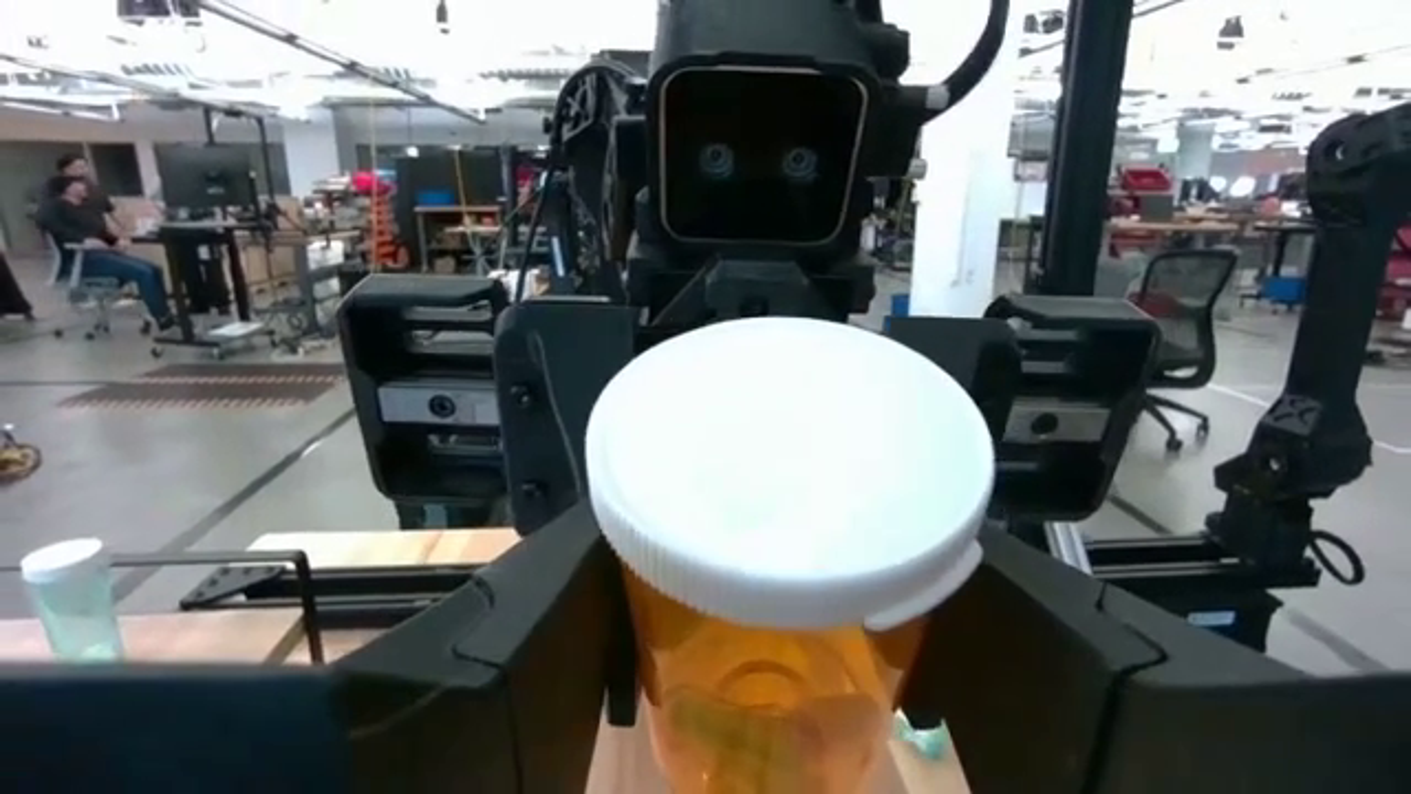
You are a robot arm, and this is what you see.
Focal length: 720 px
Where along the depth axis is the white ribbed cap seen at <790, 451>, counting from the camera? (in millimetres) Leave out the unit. 80
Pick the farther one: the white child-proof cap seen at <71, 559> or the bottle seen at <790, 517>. white child-proof cap
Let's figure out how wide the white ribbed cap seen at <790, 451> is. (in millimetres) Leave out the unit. 44
